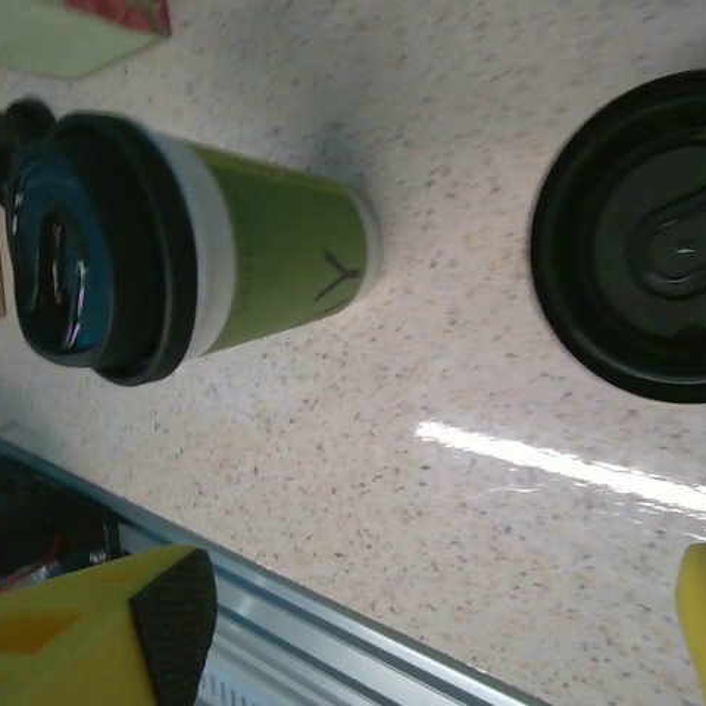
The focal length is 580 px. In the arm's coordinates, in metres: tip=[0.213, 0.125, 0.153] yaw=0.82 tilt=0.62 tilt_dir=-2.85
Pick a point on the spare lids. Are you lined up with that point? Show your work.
Spare lids: at (705, 236)
Going straight down, the gripper lands at: (645, 394)
Error right in the picture ≈ 0.021 m
Error up in the picture ≈ 0.057 m
Picture right, in the arm's axes = (cos(yaw), sin(yaw)) = (cos(0.82), sin(0.82)) = (0.682, 0.731)
Picture up, in the arm's axes = (-sin(yaw), cos(yaw)) = (-0.731, 0.682)
Move = error right × picture right + error up × picture up = 0.021 × (0.682, 0.731) + 0.057 × (-0.731, 0.682) = (-0.027, 0.054) m
Target = tip + move = (0.213, 0.125) + (-0.027, 0.054) = (0.186, 0.179) m
Length of the move = √((-0.027)² + 0.054²) = 0.060 m
Lined up (within 0.02 m)? 0.060 ≥ 0.02, so no
